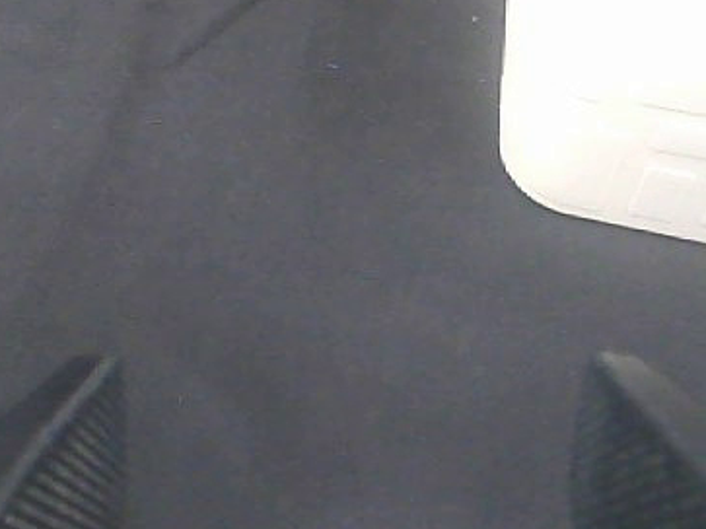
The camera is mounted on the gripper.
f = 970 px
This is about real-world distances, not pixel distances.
Pixel (399, 142) and pixel (475, 8) sit about 8 centimeters from each other.
Pixel (401, 343) is at a depth of 35 centimeters.
In this image, the depth of pixel (82, 109) is roughly 40 centimeters.
The camera sees pixel (520, 292) at a depth of 36 centimeters.
